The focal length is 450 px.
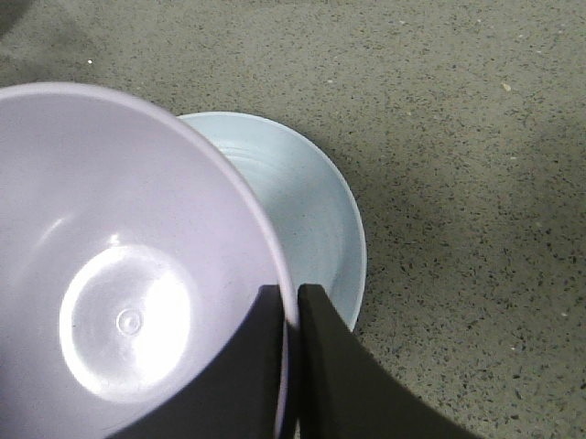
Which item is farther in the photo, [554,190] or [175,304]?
[554,190]

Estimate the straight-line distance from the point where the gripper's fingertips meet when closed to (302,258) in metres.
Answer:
0.156

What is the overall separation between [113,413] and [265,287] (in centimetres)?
8.3

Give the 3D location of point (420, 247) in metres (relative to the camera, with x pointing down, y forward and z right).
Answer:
(0.025, 0.275, 0.077)

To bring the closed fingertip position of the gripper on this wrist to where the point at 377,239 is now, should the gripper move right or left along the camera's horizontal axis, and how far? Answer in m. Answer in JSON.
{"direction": "right", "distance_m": 0.052}

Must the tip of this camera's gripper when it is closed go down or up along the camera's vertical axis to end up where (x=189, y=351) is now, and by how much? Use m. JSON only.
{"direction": "down", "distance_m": 0.020}

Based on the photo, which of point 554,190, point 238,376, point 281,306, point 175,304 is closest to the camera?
point 238,376

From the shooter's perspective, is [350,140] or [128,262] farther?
[350,140]

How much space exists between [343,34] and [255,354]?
1.136ft

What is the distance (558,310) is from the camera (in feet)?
0.799

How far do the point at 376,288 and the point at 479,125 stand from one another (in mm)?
136

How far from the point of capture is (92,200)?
0.508 feet

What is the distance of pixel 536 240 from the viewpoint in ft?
0.867

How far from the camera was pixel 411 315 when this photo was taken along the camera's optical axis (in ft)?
0.840

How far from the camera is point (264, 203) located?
29.9 cm

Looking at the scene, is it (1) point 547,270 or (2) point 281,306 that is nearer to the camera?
(2) point 281,306

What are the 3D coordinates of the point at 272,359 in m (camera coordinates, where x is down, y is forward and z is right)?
(0.028, 0.081, -0.004)

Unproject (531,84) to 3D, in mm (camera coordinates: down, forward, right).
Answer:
(-85, 318, 165)

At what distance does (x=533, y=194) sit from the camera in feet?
0.912

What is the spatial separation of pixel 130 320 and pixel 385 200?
0.606 ft

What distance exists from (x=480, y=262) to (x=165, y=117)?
0.692 feet

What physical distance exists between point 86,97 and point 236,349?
77 millimetres

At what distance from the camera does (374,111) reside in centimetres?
33.3

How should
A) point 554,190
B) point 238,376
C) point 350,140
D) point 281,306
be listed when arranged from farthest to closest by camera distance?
point 350,140 → point 554,190 → point 281,306 → point 238,376

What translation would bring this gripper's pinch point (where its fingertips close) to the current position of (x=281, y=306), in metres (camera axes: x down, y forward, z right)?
(-0.007, -0.018, -0.003)

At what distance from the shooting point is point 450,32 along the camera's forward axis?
357 mm

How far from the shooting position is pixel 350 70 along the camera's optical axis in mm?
357
